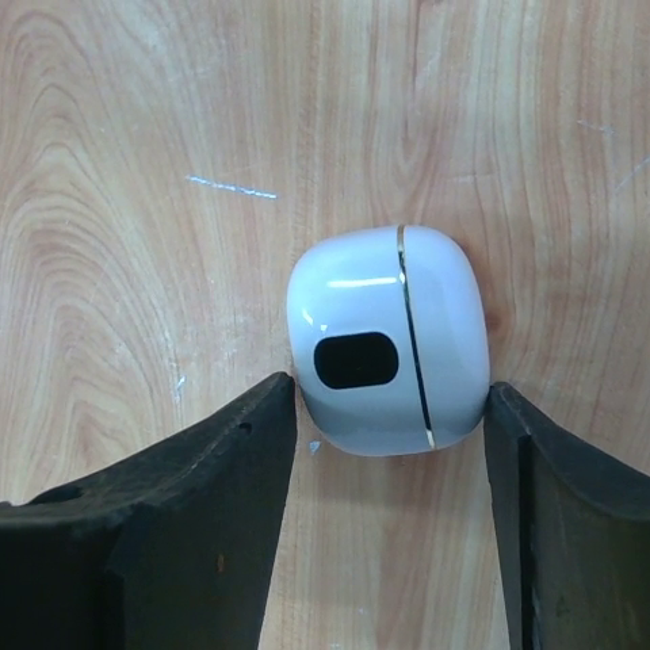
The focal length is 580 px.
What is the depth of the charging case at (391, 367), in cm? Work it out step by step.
True span ~ 5.3 cm
Edge pixels: (372, 228), (404, 452)
Apparent span = sqrt((404 - 372)**2 + (452 - 228)**2) = 226 px
Distance from the camera = focal length * true span / apparent span = 580 * 5.3 / 226 = 13.6 cm
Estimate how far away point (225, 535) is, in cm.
9.2
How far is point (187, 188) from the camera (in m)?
0.145
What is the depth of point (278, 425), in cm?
12.9
